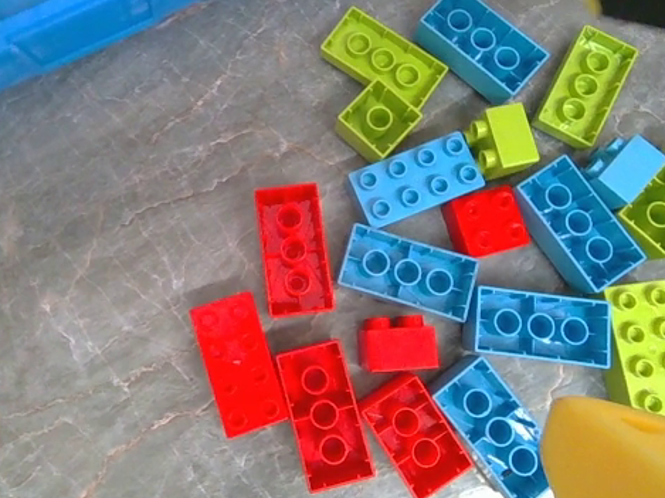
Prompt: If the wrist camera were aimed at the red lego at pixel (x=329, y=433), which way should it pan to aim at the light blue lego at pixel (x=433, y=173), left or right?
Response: right

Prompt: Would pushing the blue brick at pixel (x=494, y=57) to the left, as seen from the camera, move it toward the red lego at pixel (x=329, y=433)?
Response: yes

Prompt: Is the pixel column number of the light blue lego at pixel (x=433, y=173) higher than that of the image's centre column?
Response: yes

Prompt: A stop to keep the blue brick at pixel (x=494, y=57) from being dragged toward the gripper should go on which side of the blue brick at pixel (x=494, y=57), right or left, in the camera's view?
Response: left

